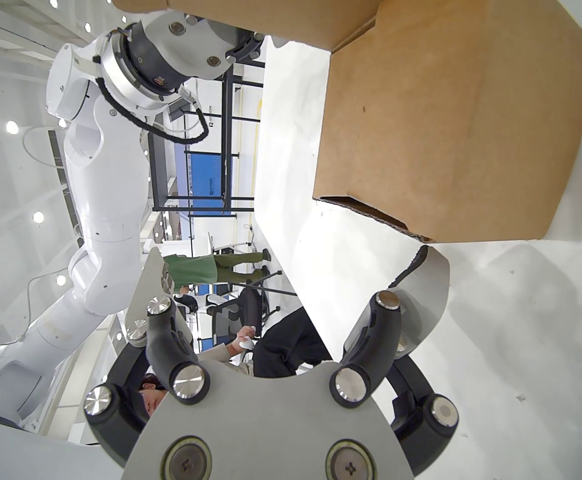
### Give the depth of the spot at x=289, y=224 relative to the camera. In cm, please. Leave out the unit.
38.6

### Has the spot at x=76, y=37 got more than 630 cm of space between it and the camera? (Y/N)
N.

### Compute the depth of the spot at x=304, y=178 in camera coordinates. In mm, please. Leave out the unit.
321

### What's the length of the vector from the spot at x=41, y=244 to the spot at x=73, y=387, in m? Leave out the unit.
2.636

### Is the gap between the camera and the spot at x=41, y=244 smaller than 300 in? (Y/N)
Y.

